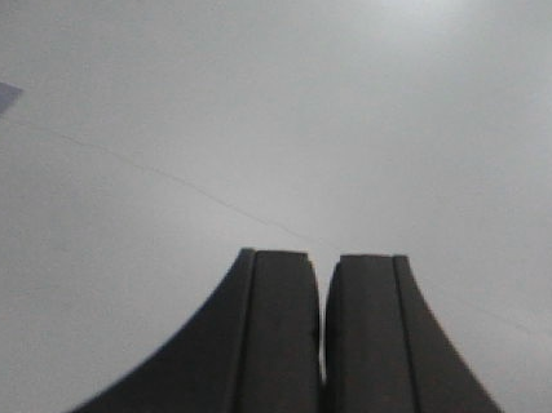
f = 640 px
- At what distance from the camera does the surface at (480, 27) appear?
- Around 1.740 meters.
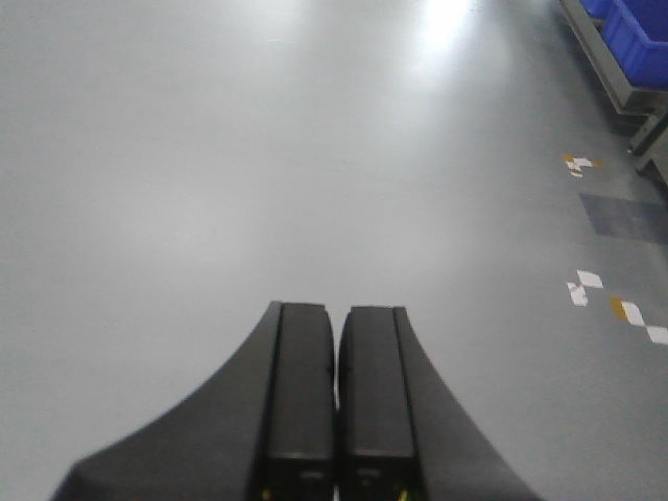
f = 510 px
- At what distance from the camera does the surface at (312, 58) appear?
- Around 1.881 meters.
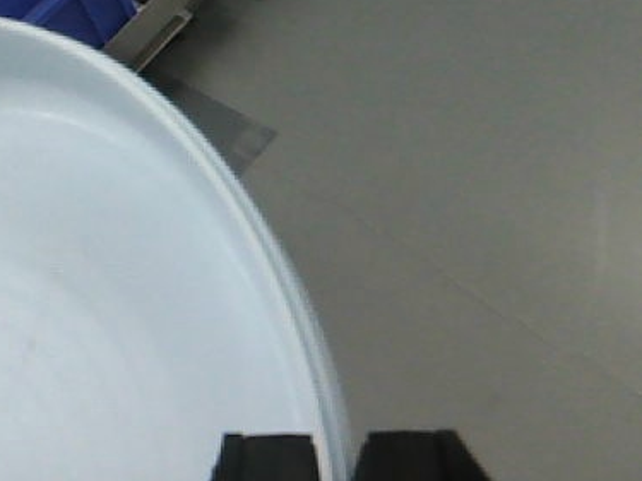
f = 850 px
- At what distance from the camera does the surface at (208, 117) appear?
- Around 1.834 meters.
